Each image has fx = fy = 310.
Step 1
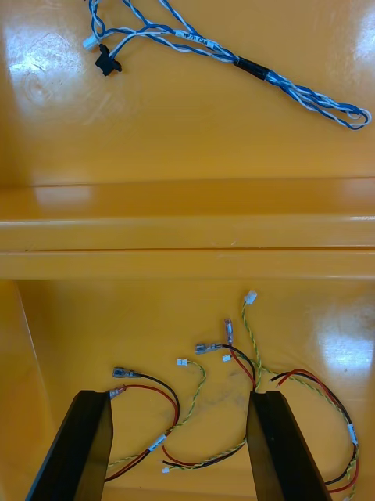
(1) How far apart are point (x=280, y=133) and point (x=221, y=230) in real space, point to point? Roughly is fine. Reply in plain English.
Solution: approx 8 cm
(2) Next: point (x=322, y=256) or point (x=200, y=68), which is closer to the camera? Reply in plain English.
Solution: Point (x=322, y=256) is in front.
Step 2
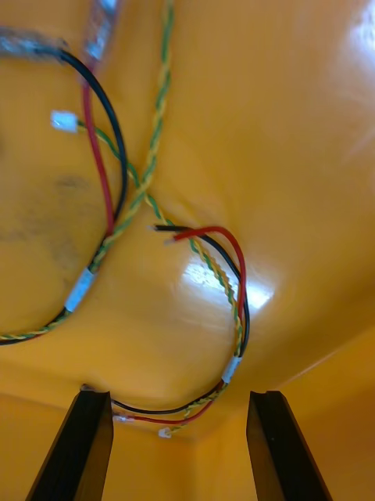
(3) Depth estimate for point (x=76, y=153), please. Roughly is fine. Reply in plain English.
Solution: Close to 9 cm.
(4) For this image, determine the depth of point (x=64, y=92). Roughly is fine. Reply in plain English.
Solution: It's roughly 8 cm from the lens.
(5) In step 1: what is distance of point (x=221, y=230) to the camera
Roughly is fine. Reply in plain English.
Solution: It's roughly 13 cm from the lens.
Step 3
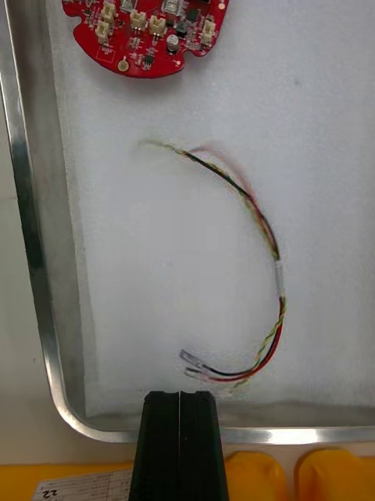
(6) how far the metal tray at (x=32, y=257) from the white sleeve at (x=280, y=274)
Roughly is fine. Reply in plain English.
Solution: About 16 cm apart.
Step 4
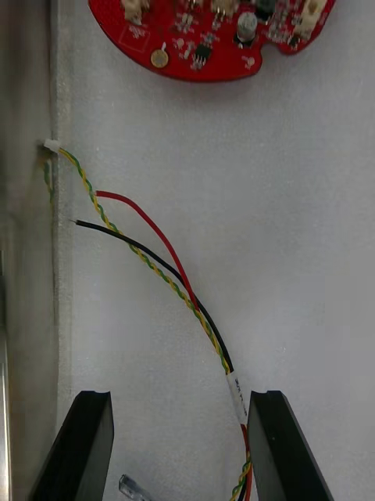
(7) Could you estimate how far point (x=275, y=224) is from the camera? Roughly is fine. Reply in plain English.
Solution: Roughly 12 cm from the viewpoint.
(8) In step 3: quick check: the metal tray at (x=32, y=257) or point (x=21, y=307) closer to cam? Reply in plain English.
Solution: It looks like the metal tray at (x=32, y=257) is nearer.
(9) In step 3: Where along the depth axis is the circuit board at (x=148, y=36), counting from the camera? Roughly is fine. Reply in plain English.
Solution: It's about 17 cm away.
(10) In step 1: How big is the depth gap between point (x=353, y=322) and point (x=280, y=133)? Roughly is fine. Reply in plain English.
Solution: The gap is 4 cm.
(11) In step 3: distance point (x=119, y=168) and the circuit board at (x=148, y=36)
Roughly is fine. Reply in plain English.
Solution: 8 cm or so.
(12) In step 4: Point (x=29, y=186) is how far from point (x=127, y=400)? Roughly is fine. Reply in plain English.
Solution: ~11 cm
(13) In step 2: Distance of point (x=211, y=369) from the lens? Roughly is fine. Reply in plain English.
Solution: Maybe 16 cm.
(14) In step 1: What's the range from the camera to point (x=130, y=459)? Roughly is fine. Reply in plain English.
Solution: It's 29 cm away.
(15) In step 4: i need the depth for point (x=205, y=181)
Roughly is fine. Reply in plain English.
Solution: Approximately 12 cm.
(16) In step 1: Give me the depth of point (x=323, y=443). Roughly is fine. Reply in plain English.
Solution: Maybe 26 cm.
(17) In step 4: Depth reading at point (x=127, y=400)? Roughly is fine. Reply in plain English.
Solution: About 15 cm from the camera.
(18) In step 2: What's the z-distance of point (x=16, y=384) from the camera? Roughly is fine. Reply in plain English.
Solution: I'd estimate 17 cm.
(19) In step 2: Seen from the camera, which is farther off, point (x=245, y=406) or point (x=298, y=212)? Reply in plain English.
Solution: I think point (x=245, y=406).
